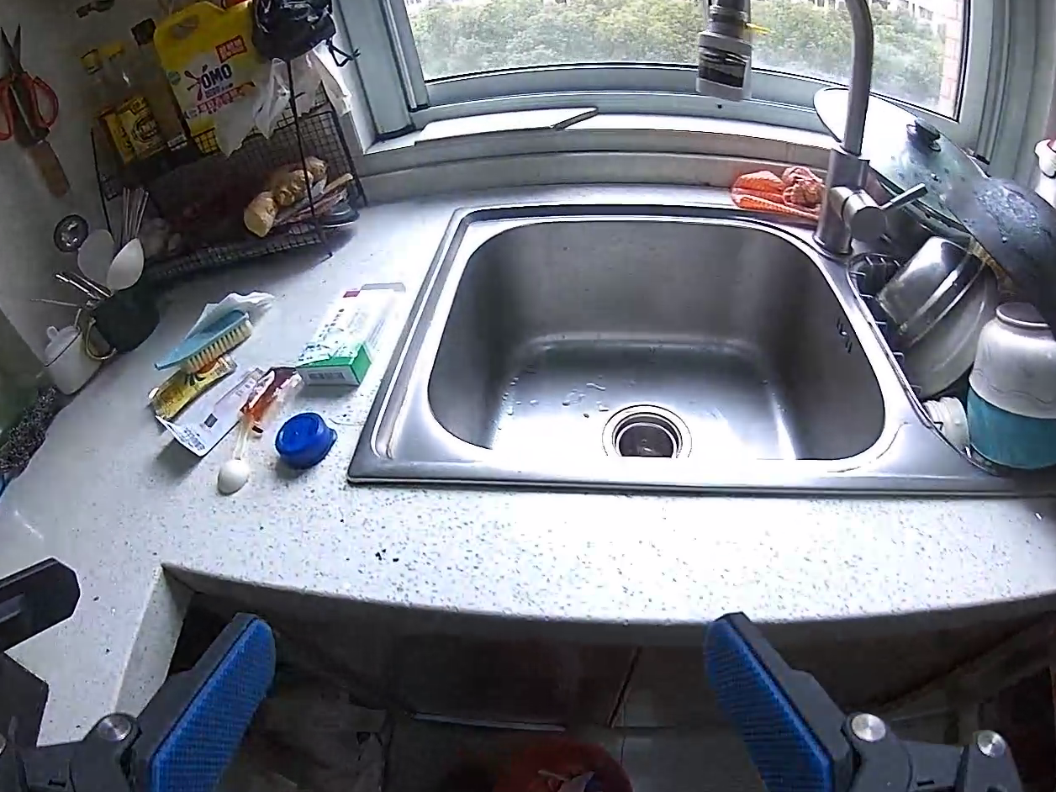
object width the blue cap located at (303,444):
4.3 cm
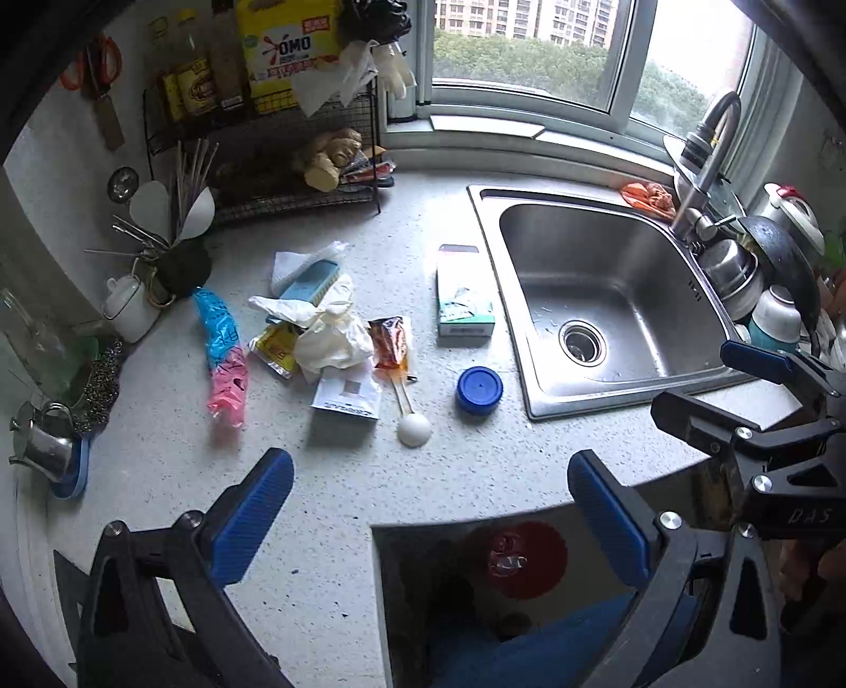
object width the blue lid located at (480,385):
4.0 cm
